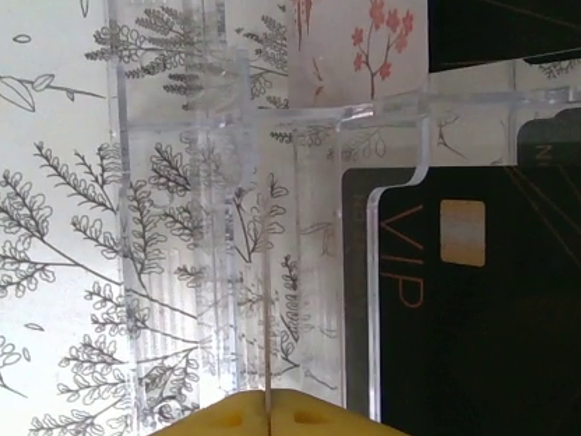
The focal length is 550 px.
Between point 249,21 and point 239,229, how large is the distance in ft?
0.191

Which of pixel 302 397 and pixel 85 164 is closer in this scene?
pixel 302 397

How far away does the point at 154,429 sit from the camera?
0.513 feet

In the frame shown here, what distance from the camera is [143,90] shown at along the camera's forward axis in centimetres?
14.7

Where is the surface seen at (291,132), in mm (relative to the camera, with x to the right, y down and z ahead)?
(0, -24, 154)

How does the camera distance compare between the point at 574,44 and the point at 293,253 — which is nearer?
the point at 574,44

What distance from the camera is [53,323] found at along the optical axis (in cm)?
14.8

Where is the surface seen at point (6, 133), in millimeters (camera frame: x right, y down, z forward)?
(-76, -23, 141)

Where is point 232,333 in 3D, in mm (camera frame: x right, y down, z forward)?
(-17, 33, 157)

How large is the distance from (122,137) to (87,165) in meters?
0.012

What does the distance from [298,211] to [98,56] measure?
0.069 meters

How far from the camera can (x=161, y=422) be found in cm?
15.7

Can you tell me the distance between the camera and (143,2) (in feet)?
0.474

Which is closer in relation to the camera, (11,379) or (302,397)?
(302,397)

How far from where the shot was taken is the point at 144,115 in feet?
0.484

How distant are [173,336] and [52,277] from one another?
0.123 feet

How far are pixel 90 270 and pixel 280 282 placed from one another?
0.173 feet

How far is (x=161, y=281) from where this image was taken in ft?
0.501

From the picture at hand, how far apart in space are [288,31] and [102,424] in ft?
0.404

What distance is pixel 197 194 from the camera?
0.500ft

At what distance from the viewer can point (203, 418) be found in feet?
0.261
